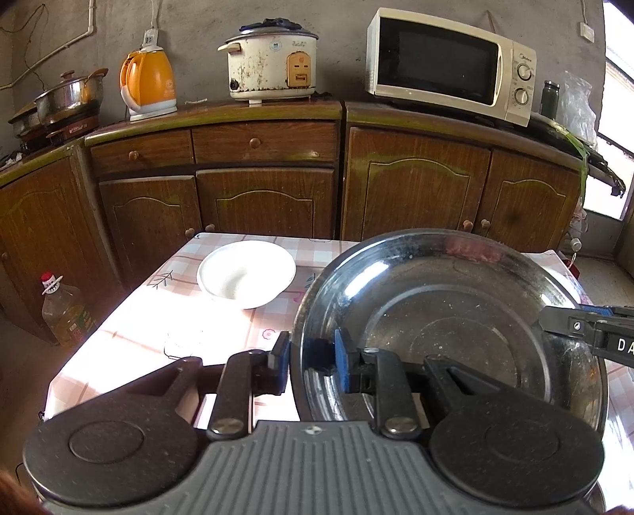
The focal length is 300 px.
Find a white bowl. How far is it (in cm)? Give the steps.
Pixel: (243, 274)
Endpoints: (199, 285), (294, 263)
Apparent size = √((294 − 199)² + (285 − 263)²) = 98 px
Real size ≈ 15.2 cm
Depth = focal length × real size ÷ apparent size = 300 × 15.2 ÷ 98 = 46.5 cm
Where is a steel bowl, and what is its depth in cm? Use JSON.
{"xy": [417, 294], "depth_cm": 20.1}
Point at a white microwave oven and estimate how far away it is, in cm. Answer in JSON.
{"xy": [421, 58], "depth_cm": 56.6}
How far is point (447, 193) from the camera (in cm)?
70.2
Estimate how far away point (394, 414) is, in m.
0.064
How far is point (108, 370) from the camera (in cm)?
32.0
